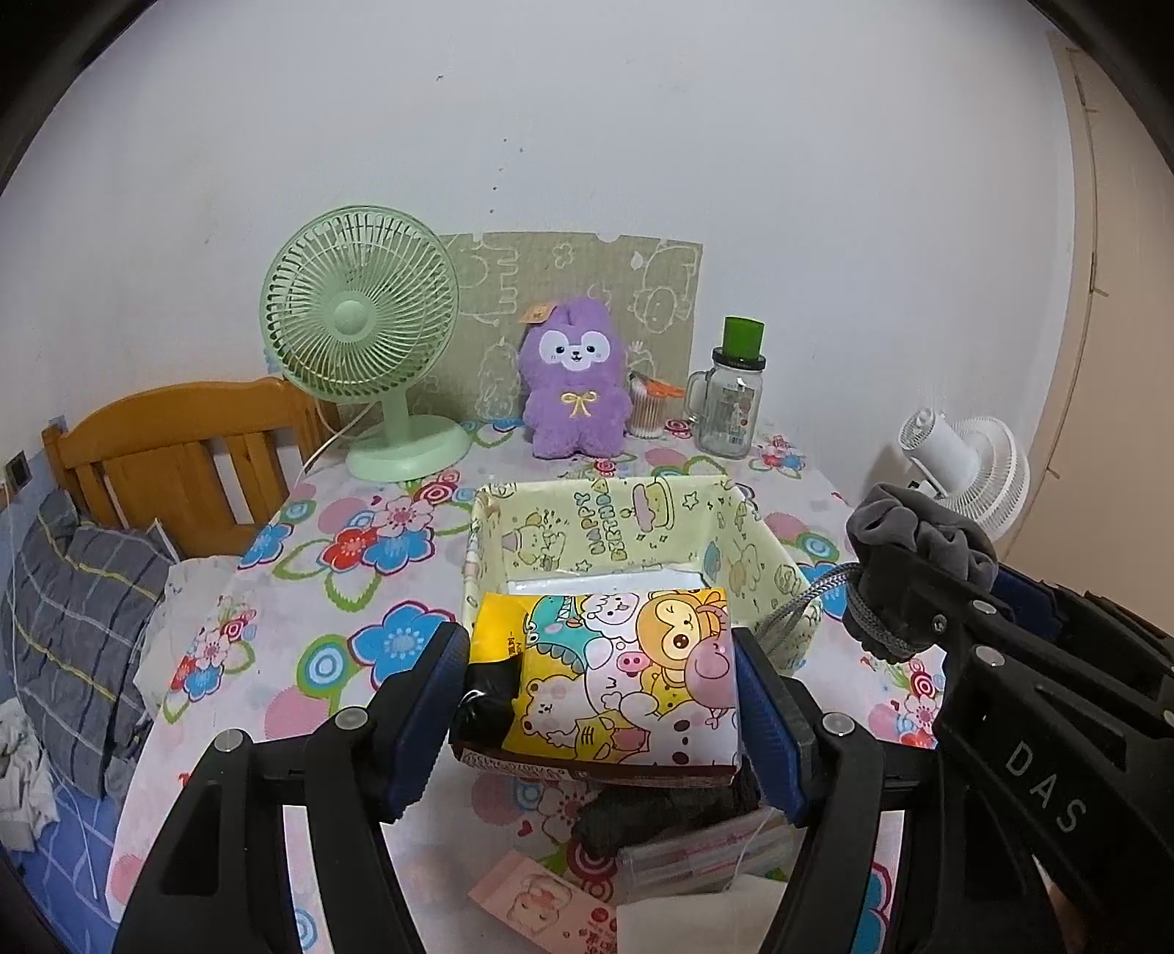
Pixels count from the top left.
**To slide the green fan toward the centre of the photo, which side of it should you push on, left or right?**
Left.

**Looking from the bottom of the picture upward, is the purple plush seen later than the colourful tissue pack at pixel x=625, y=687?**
Yes.

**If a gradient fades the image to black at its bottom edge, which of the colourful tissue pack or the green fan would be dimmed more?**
The colourful tissue pack.

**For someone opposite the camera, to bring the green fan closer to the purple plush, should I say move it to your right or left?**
Left.

